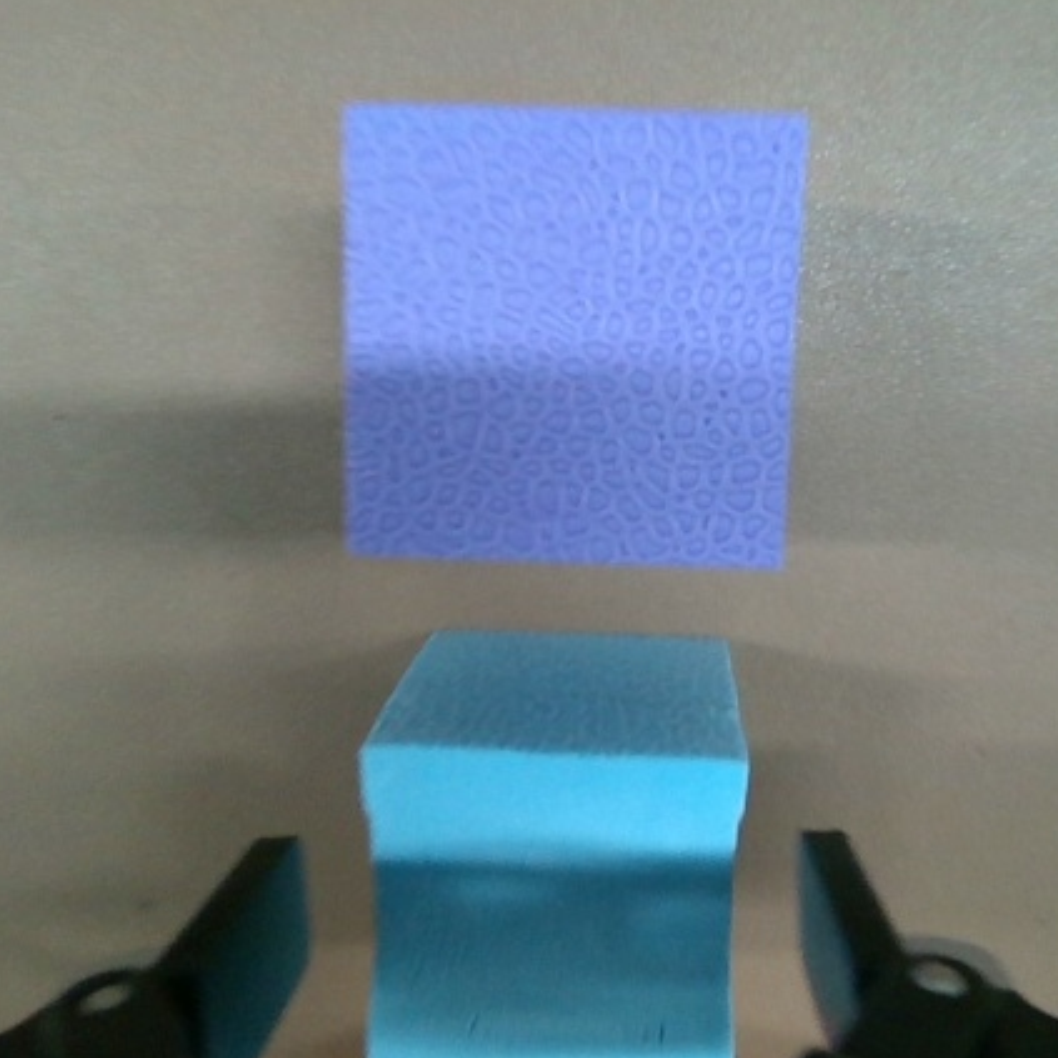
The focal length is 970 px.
The estimated width of the purple block at 574,336 is 6 centimeters.
A straight line from the purple block at 574,336 to the blue block at 551,751 would be 6 centimeters long.
From the lens, the blue block at 551,751 is about 14 centimeters away.
